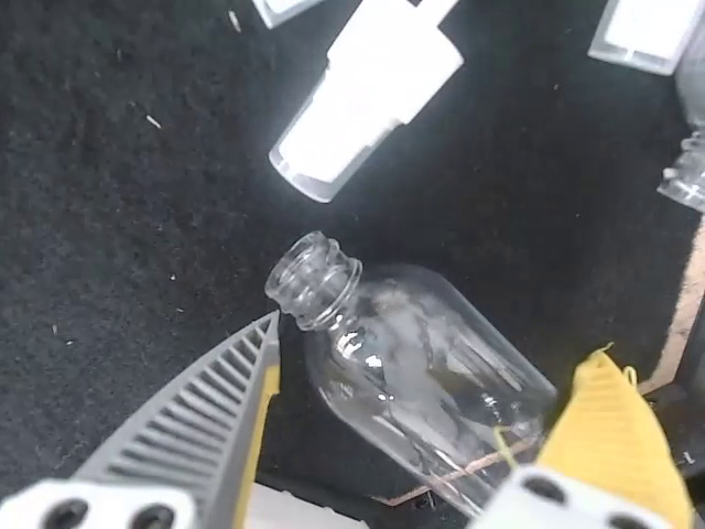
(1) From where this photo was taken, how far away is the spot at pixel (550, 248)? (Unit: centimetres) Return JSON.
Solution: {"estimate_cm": 14.2}
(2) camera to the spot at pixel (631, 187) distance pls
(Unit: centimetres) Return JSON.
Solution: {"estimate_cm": 13.7}
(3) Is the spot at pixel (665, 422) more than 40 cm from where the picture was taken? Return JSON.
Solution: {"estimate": false}
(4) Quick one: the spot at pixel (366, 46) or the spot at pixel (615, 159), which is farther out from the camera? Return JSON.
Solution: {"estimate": "spot at pixel (615, 159)"}
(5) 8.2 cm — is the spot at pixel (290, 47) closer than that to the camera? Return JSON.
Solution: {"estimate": false}
